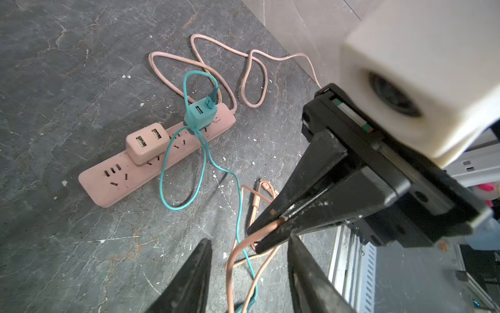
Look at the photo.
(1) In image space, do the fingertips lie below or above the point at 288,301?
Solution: The fingertips appear above the point at 288,301 in the photo.
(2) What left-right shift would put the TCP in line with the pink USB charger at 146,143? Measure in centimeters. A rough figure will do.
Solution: Probably 12 cm left.
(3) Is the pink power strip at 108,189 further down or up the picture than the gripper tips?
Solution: In the picture, the pink power strip at 108,189 appears further up.
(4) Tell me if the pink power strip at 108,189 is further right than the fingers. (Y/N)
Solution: N
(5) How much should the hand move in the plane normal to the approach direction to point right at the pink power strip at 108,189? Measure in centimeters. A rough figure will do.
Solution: Move 16 cm left and 4 cm down.
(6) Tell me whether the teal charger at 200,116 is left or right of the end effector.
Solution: left
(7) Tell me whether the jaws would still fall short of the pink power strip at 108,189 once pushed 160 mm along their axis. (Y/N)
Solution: N
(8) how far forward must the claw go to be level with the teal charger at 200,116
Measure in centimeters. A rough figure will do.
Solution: 18 cm along the approach axis.
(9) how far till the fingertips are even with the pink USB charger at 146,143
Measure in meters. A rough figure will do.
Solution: 0.12 m forward.
